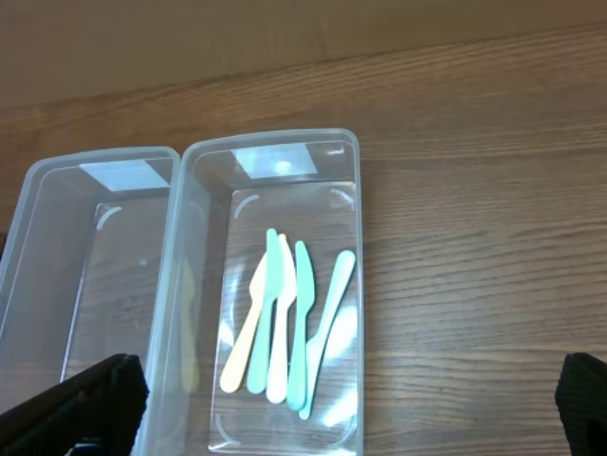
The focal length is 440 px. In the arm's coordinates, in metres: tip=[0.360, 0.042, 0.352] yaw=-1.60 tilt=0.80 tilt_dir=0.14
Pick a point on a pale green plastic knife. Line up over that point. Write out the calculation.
Pale green plastic knife: pixel (258, 367)
Going straight down, the gripper lands at: (405, 374)
Gap right in the image ≈ -0.151 m
Gap up in the image ≈ 0.004 m
Image right, in the arm's axes = (cos(yaw), sin(yaw)) = (cos(-1.60), sin(-1.60)) = (-0.029, -1.000)
Image up, in the arm's axes = (-sin(yaw), cos(yaw)) = (1.000, -0.029)
Move = gap right * image right + gap up * image up = -0.151 * (-0.029, -1.000) + 0.004 * (1.000, -0.029) = (0.008, 0.151) m
Target = tip + move = (0.360, 0.042) + (0.008, 0.151) = (0.368, 0.193) m
Length of the move = sqrt(0.008^2 + 0.151^2) = 0.151 m
Lined up already (within 0.02 m)? 0.151 >= 0.02, so no
